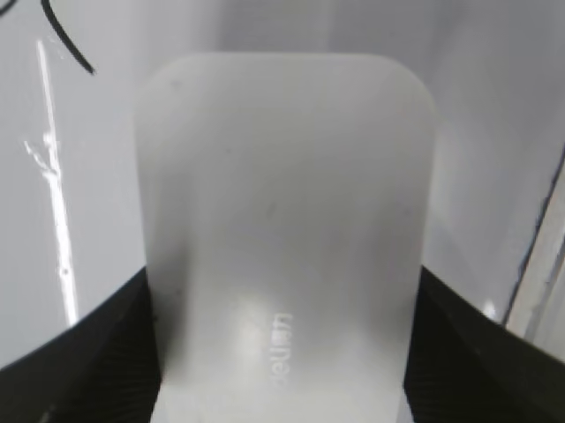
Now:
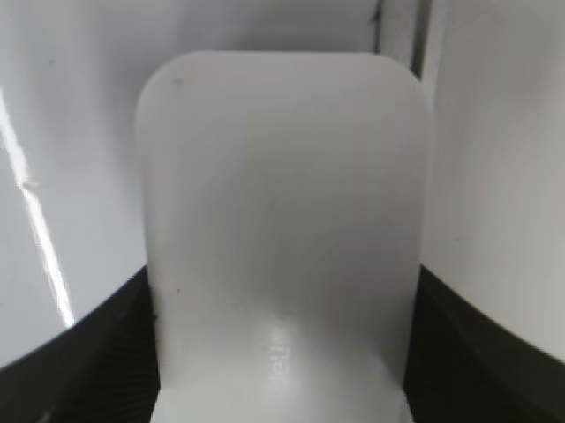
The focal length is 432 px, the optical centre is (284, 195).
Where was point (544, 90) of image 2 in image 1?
out of view
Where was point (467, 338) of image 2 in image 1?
on the gripper
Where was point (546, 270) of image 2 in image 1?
out of view
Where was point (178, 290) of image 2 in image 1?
moved
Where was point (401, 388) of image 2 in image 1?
moved
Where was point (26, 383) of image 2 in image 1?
on the gripper
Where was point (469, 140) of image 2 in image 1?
out of view
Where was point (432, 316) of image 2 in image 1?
on the gripper
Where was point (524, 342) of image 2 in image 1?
on the gripper
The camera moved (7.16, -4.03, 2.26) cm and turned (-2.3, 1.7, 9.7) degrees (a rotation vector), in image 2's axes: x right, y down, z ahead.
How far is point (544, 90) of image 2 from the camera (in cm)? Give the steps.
Same point in image 1: out of view, so can't triangulate
Depth by eye ≈ 14.4 cm
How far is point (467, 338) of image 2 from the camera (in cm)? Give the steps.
Same point in image 1: it moves with the camera, so can't triangulate
Depth by eye ≈ 7.8 cm
